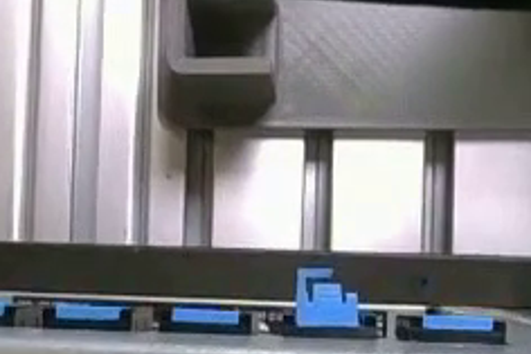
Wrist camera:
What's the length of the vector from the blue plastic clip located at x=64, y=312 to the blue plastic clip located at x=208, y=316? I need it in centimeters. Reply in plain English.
The distance of the blue plastic clip located at x=64, y=312 from the blue plastic clip located at x=208, y=316 is about 2.5 cm.
